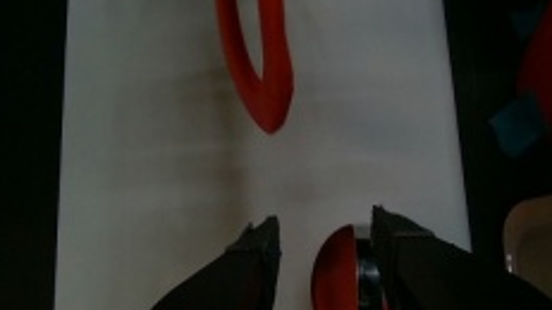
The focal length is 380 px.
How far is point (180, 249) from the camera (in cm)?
22.9
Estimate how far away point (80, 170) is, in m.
0.241
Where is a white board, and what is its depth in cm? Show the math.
Pixel: (163, 165)
Edges: (63, 143), (457, 143)
Span in the image = 457 − 63 = 394 px
Actual span ≈ 25.2 cm
Depth = focal length × actual span ÷ span in the image = 380 × 25.2 ÷ 394 = 24.3 cm
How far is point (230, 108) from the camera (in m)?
0.238
